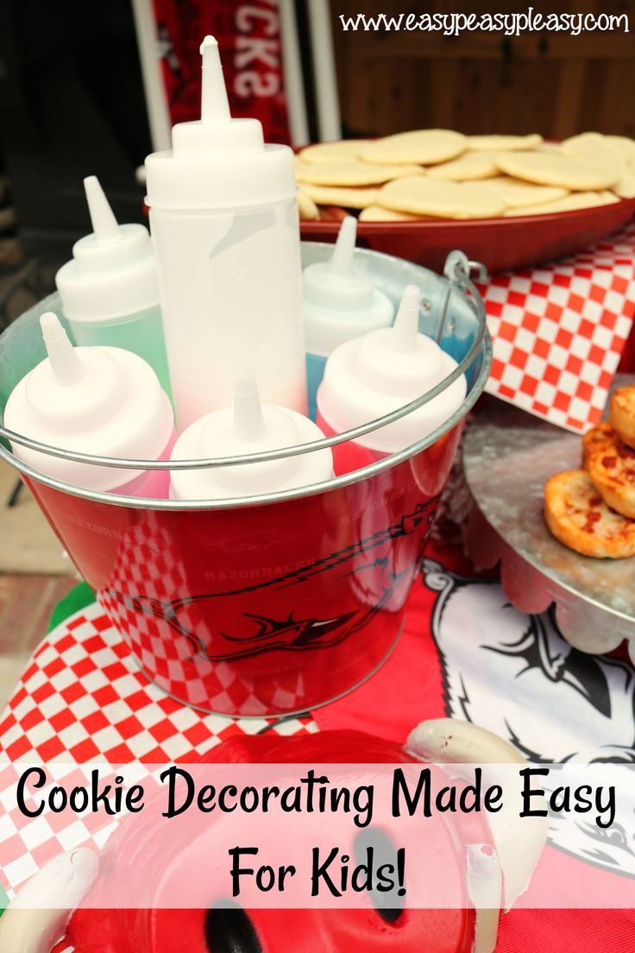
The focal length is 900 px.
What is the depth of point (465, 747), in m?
0.373
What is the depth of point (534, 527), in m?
0.471
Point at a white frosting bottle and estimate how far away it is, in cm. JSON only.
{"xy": [226, 256], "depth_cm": 36.4}
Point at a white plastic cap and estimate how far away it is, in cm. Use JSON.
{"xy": [218, 154], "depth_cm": 35.1}
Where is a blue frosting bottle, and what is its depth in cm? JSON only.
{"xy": [338, 305], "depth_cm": 44.0}
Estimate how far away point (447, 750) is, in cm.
37.7
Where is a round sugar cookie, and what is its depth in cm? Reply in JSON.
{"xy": [440, 198], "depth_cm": 50.5}
